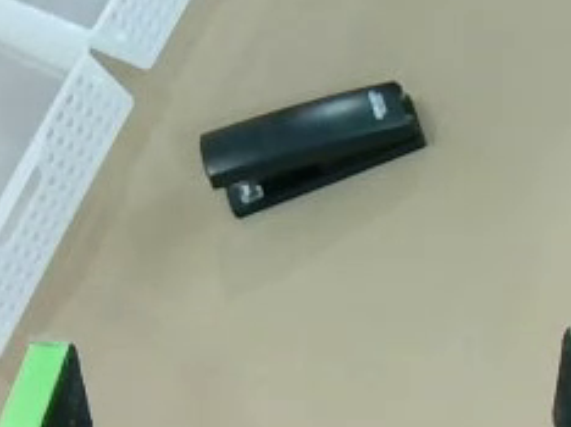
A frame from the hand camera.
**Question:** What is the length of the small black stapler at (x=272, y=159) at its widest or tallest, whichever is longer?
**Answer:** 11.2cm

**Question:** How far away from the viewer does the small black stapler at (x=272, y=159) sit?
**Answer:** 46.4cm

